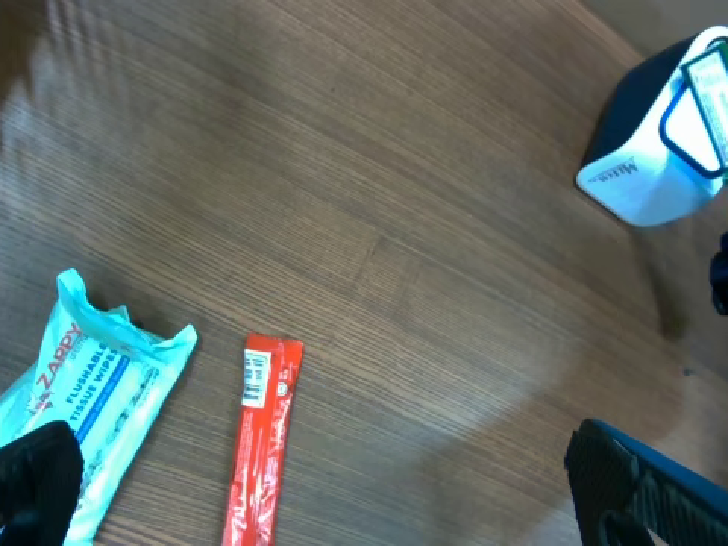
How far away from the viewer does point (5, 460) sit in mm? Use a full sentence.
From the viewpoint of this photo, point (5, 460) is 71 mm away.
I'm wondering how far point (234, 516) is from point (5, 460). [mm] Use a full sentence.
From point (5, 460) to point (234, 516) it is 233 mm.
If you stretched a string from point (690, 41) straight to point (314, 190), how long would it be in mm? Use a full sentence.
The Euclidean distance from point (690, 41) to point (314, 190) measures 289 mm.
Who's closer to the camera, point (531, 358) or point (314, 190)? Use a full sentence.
Between point (314, 190) and point (531, 358), the nearer to the camera turns out to be point (314, 190).
